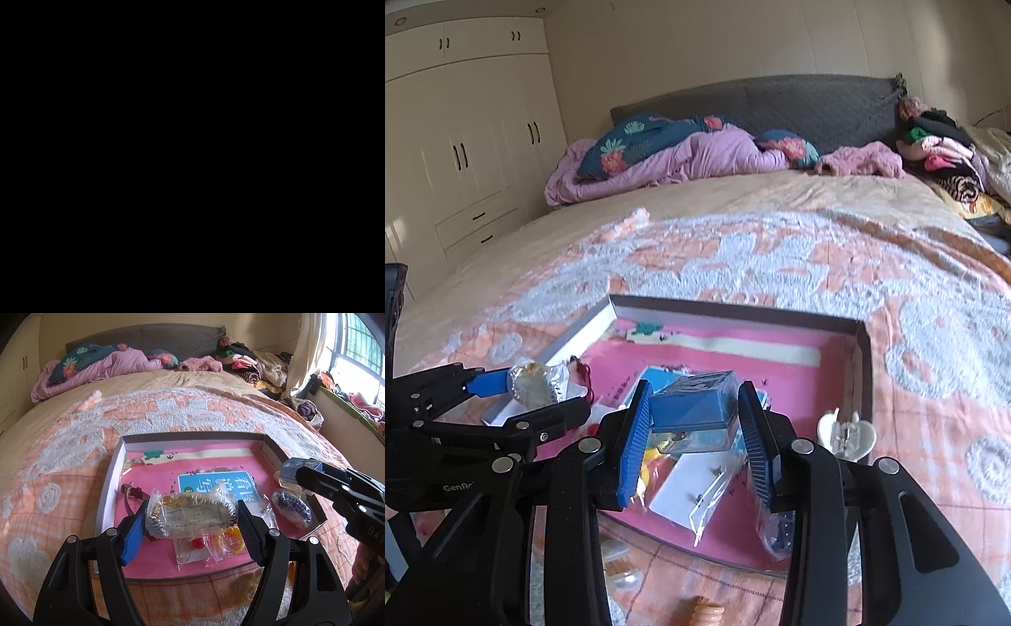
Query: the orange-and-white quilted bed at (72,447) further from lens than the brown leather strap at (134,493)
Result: Yes
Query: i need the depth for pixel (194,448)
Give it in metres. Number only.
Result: 0.283
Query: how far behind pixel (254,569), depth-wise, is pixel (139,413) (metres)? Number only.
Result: 0.261
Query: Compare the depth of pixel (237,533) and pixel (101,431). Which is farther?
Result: pixel (101,431)
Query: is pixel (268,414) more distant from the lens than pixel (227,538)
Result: Yes
